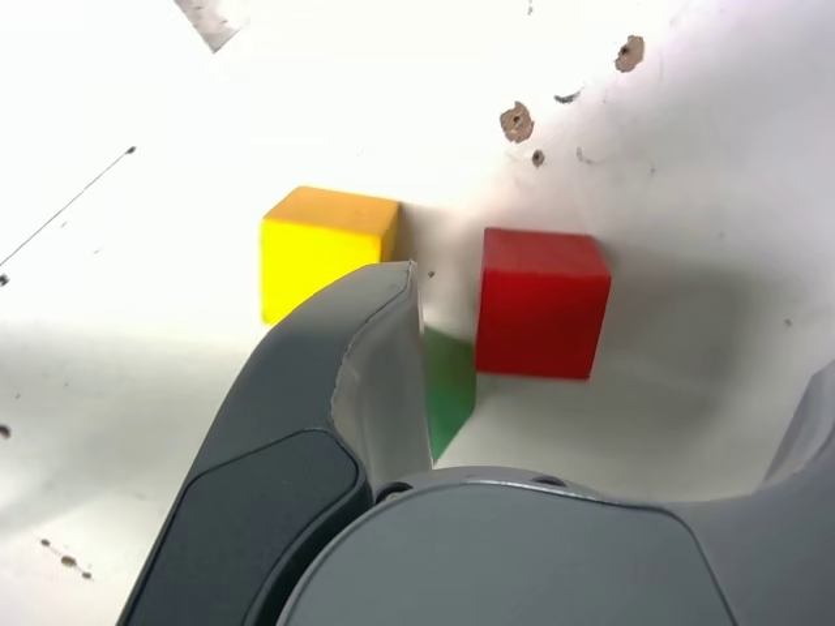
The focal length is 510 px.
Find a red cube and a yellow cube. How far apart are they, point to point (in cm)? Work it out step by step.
Red cube: at (546, 281), depth ≈ 15.5 cm
Yellow cube: at (320, 234), depth ≈ 16.0 cm
Gap across the image ≈ 7.1 cm
Depth gap = 16.0 - 15.5 = 0.5 cm
Distance = √(gap across the image² + depth gap²) = √(7.1² + 0.5²) = 7.1 cm
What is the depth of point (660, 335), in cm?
20.6
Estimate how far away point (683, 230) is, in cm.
18.5
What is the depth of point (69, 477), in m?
0.30
